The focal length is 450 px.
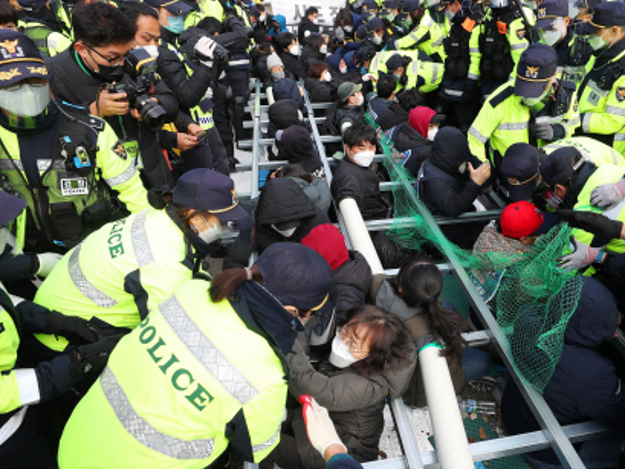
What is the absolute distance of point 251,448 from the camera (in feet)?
5.81

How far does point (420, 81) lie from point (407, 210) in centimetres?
361

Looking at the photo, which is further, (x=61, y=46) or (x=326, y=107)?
(x=326, y=107)

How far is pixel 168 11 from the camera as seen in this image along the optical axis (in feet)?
18.3

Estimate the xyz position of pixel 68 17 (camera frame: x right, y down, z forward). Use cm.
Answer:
(-335, -299, 700)

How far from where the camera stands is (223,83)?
22.2 feet

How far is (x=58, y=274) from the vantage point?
2576mm

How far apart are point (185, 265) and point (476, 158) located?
2.60 m

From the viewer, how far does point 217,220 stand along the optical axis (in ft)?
8.61

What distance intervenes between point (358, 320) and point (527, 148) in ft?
6.57

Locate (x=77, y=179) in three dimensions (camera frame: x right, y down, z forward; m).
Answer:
(-1.46, -0.33, 3.07)

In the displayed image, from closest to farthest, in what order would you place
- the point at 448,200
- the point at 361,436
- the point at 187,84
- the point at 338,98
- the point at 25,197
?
the point at 361,436, the point at 25,197, the point at 448,200, the point at 187,84, the point at 338,98

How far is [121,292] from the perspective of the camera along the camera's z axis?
2.46 metres

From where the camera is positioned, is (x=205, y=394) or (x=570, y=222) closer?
(x=205, y=394)

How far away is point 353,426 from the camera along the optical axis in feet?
7.65

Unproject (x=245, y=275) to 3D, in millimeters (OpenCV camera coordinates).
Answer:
(-255, 166, 1801)

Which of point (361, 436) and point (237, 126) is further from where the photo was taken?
point (237, 126)

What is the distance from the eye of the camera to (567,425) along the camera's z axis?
2.25 meters

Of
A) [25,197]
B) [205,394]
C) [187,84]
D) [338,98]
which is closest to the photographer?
[205,394]

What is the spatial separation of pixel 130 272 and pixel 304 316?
99 cm

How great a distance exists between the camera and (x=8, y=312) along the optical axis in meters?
2.21

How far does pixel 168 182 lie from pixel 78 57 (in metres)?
1.10

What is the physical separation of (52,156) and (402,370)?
8.07 feet
